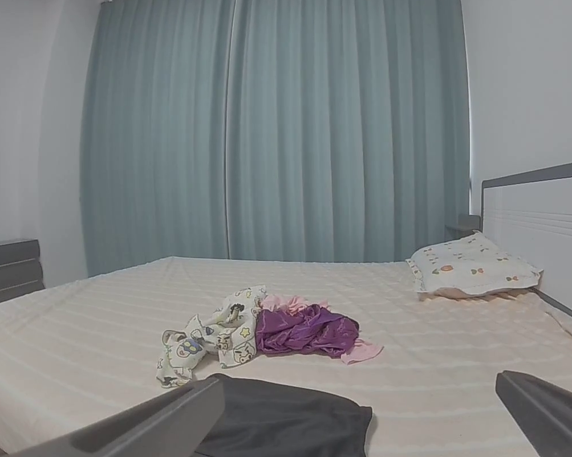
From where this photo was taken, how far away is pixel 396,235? About 1.86 m
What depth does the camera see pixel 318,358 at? About 0.61 m
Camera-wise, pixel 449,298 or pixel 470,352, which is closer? Pixel 470,352
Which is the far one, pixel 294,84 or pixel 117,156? Pixel 117,156
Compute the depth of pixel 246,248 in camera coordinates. About 2.16 m
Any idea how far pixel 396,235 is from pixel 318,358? About 1.43 m
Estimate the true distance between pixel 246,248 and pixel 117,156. About 1.47 m
